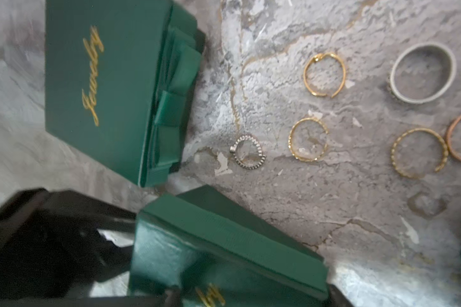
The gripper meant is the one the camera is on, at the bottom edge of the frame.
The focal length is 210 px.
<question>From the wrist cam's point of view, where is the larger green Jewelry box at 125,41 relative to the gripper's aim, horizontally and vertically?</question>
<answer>6.2 centimetres to the left and 9.7 centimetres up</answer>
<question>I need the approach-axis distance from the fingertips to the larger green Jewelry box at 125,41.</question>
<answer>5.4 centimetres</answer>
